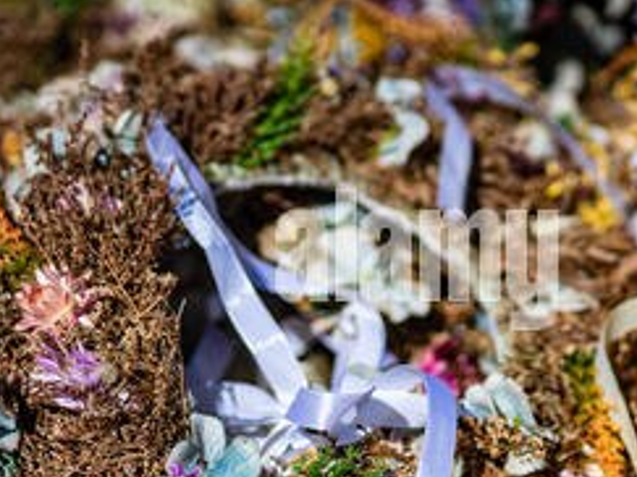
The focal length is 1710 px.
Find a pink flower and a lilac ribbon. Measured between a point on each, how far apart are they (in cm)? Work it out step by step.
Pink flower: pixel (56, 302), depth ~ 50.4 cm
Lilac ribbon: pixel (289, 376), depth ~ 54.0 cm
Offset in the image plane ~ 7.0 cm
Depth offset = 54.0 - 50.4 = 3.6 cm
Distance = sqrt(offset in the image plane**2 + depth offset**2) = sqrt(7.0**2 + 3.6**2) = 7.9 cm
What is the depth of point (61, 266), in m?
0.51
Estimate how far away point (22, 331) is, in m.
0.51
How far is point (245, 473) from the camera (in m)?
0.50
